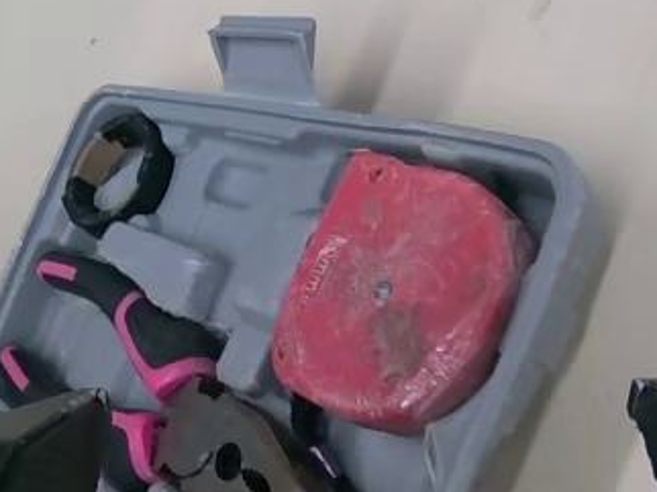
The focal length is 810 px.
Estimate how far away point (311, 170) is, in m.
0.219
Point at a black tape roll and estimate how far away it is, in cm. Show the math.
Position in the image: (129, 135)
Opposite edges: (83, 227), (159, 129)
Size in the image = sqrt((159 - 83)^2 + (227 - 129)^2) = 124 px
Real size ≈ 4.4 cm
Depth = focal length * real size / size in the image = 810 * 4.4 / 124 = 28.7 cm
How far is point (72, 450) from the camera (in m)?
0.089
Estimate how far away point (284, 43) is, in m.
0.212
